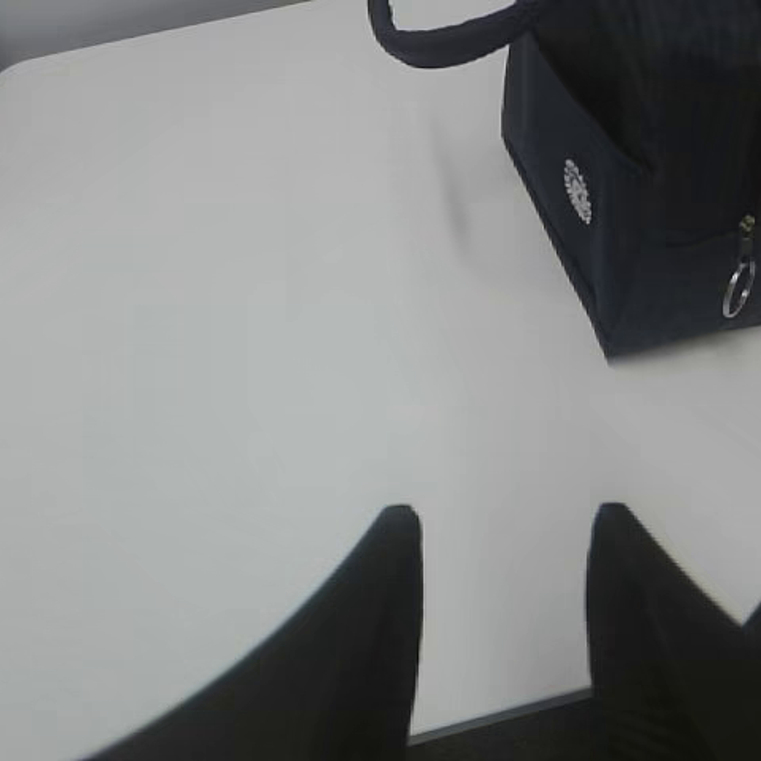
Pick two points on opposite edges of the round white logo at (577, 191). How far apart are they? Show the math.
Real size ≈ 3.5 cm
Opposite edges: (567, 159), (588, 223)
Size in pixels = sqrt((588 - 567)^2 + (223 - 159)^2) = 67 px
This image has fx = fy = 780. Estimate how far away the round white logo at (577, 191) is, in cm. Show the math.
Distance from the camera = focal length * real size / size in pixels = 780 * 3.5 / 67 = 40.7 cm
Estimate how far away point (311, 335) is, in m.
0.458
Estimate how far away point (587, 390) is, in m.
0.415
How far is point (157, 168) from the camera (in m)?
0.567
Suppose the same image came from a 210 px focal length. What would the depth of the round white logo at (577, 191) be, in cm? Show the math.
Distance from the camera = focal length * real size / size in pixels = 210 * 3.5 / 67 = 11.0 cm
